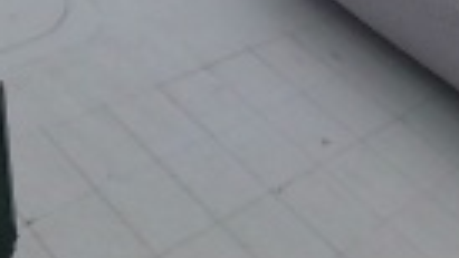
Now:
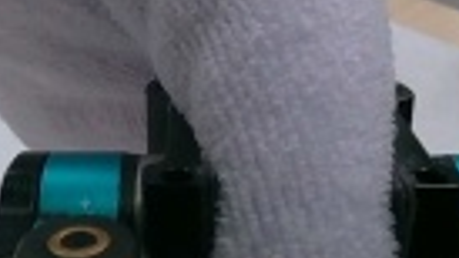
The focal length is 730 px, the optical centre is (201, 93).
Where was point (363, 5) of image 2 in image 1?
moved
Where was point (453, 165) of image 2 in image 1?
on the gripper
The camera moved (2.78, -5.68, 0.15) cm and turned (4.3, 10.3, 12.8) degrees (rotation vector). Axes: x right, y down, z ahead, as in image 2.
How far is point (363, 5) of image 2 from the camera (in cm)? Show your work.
In image 1: it moved, so can't triangulate
Estimated depth: about 8.7 cm
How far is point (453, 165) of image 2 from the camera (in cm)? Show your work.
In image 1: it moves with the camera, so can't triangulate
Estimated depth: about 8.5 cm
